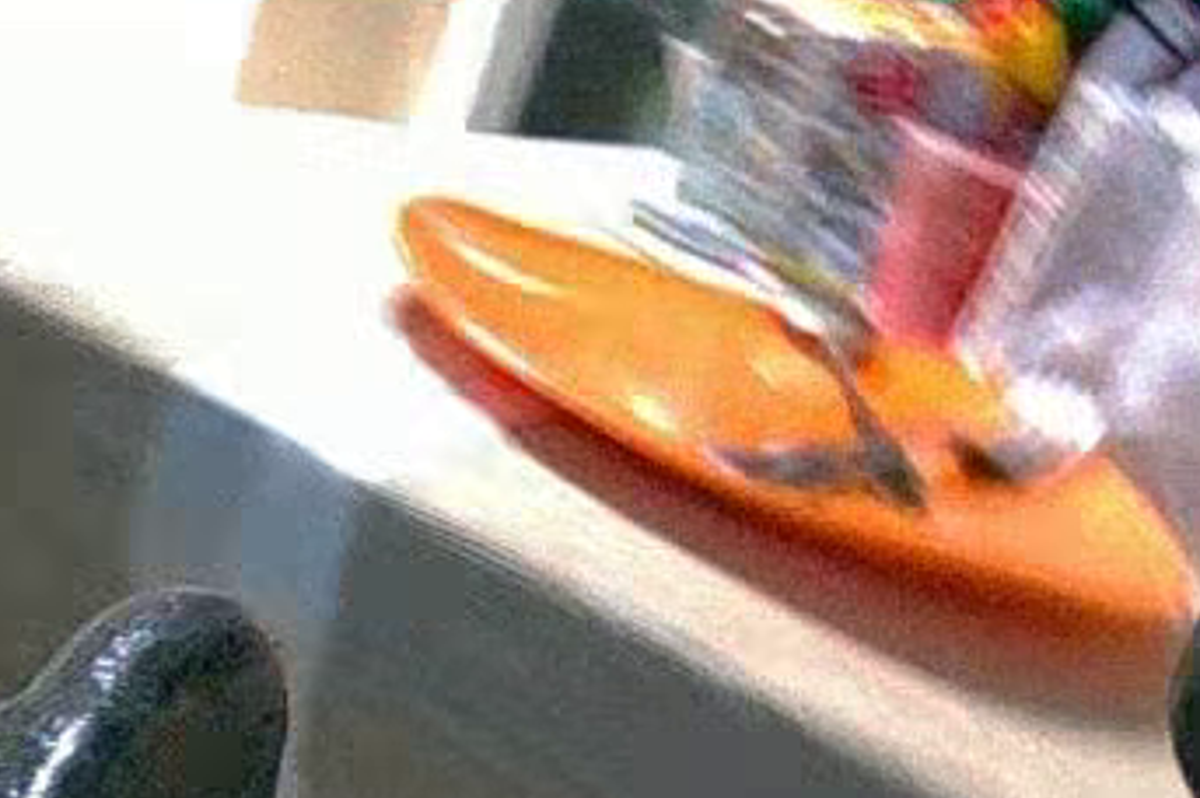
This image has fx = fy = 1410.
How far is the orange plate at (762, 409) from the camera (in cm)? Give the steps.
Real size ~ 21.2 cm
Edge pixels: (420, 295), (1177, 547)
Apparent size = sqrt((1177 - 420)**2 + (547 - 295)**2) = 798 px
Distance = focal length * real size / apparent size = 1410 * 21.2 / 798 = 37.5 cm
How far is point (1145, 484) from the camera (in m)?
0.463
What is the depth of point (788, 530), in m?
0.317
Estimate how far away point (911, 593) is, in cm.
31.8
